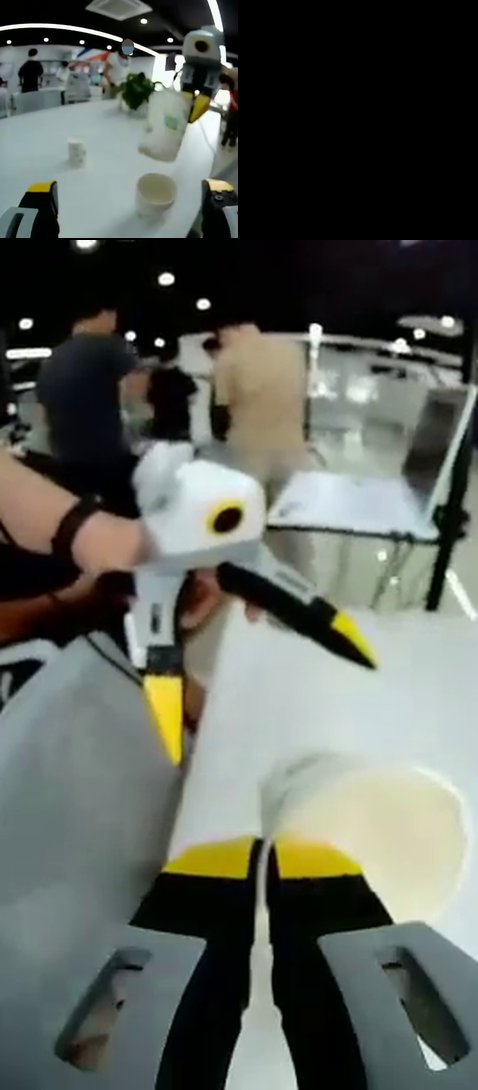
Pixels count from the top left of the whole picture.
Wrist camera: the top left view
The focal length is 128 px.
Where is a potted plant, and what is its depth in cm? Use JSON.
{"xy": [135, 90], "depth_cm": 79.7}
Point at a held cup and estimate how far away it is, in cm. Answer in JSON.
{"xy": [165, 126], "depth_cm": 15.2}
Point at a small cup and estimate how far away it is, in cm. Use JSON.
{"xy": [77, 150], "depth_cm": 35.5}
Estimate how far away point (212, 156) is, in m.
0.477
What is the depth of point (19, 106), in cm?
80.3
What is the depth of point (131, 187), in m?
0.320
